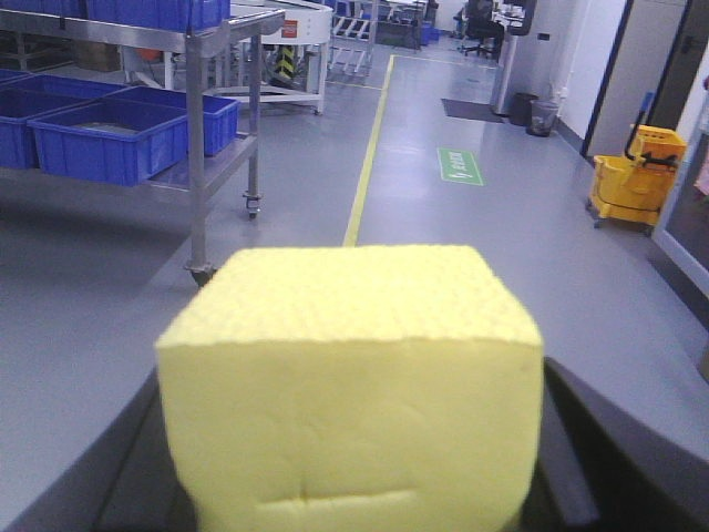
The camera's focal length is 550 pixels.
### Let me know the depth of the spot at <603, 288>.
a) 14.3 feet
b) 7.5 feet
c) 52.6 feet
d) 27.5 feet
b

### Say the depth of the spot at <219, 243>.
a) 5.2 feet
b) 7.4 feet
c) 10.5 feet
b

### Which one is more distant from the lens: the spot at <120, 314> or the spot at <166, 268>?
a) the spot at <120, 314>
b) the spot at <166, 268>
b

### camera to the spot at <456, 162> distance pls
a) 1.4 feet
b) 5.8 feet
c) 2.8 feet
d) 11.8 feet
d

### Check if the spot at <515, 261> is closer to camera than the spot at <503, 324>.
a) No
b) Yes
a

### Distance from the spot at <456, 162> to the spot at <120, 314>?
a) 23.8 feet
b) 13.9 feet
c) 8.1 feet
c

